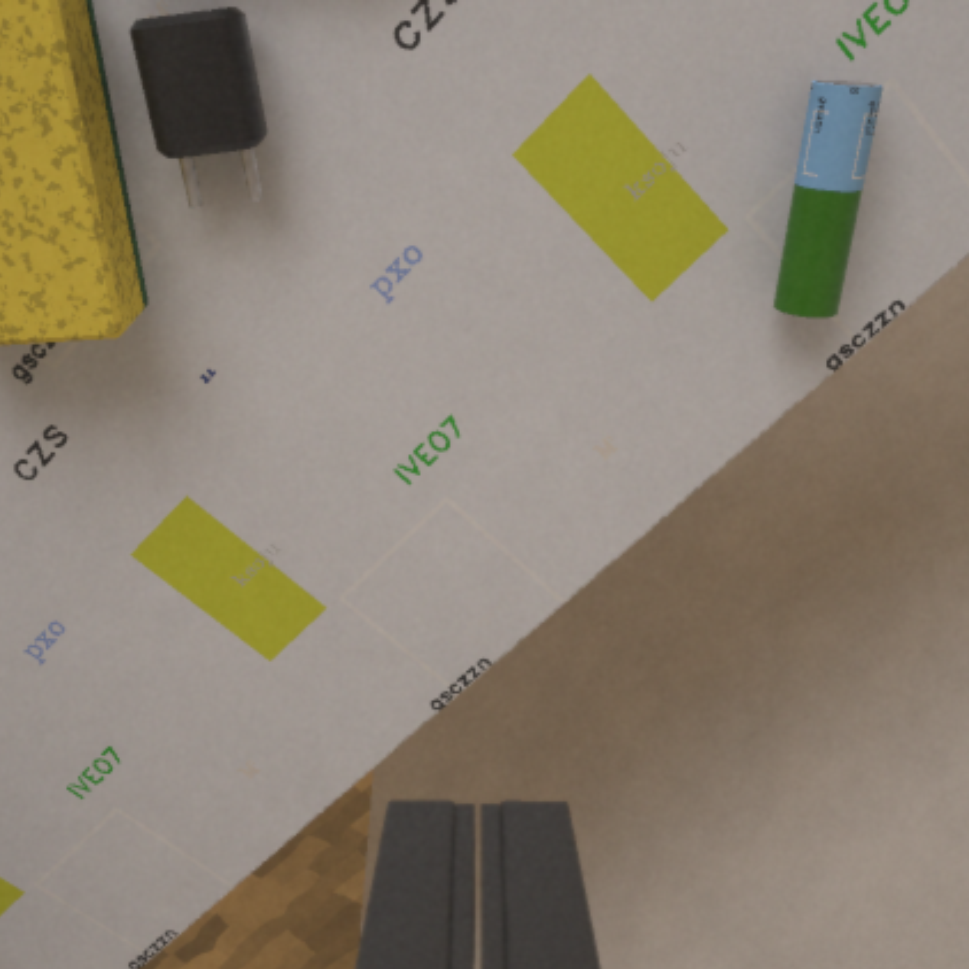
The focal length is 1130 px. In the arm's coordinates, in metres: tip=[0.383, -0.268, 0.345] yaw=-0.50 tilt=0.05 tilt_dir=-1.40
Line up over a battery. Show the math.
Battery: at (827, 196)
Spot straight below the gripper: (451, 275)
Gap right in the picture ≈ 0.115 m
Gap up in the picture ≈ 0.029 m
Picture right, in the arm's axes = (cos(yaw), sin(yaw)) = (cos(-0.50), sin(-0.50)) = (0.878, -0.479)
Picture up, in the arm's axes = (-sin(yaw), cos(yaw)) = (0.479, 0.878)
Move = gap right · picture right + gap up · picture up = 0.115 · (0.878, -0.479) + 0.029 · (0.479, 0.878) = (0.115, -0.030) m
Goal = tip + move = (0.383, -0.268) + (0.115, -0.030) = (0.498, -0.298) m
Distance to move = √(0.115² + (-0.030)²) = 0.119 m
Lined up before the move (within 0.02 m)? 0.119 ≥ 0.02, so no
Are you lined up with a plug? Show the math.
Plug: at (200, 90)
Spot straight below the gripper: (451, 275)
Gap right in the picture ≈ -0.073 m
Gap up in the picture ≈ 0.060 m
Picture right, in the arm's axes = (cos(yaw), sin(yaw)) = (cos(-0.50), sin(-0.50)) = (0.878, -0.479)
Picture up, in the arm's axes = (-sin(yaw), cos(yaw)) = (0.479, 0.878)
Move = gap right · picture right + gap up · picture up = -0.073 · (0.878, -0.479) + 0.060 · (0.479, 0.878) = (-0.035, 0.088) m
Goal = tip + move = (0.383, -0.268) + (-0.035, 0.088) = (0.348, -0.180) m
Distance to move = √((-0.035)² + 0.088²) = 0.095 m
Lined up (within 0.02 m)? 0.095 ≥ 0.02, so no
